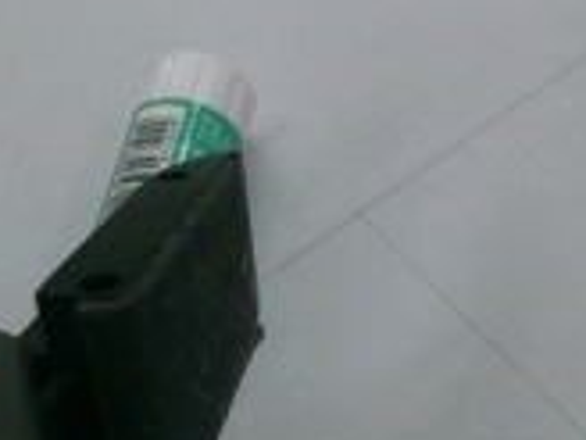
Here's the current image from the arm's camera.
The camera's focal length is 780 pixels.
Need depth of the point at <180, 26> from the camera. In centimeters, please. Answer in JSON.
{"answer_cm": 22.3}
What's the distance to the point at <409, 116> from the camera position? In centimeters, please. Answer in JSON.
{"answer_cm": 19.9}
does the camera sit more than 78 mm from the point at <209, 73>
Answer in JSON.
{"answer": true}
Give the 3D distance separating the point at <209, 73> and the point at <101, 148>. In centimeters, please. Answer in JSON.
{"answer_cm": 3.8}
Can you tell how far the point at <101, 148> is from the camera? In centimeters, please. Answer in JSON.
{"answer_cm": 20.1}
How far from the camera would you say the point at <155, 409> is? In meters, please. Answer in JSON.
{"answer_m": 0.082}
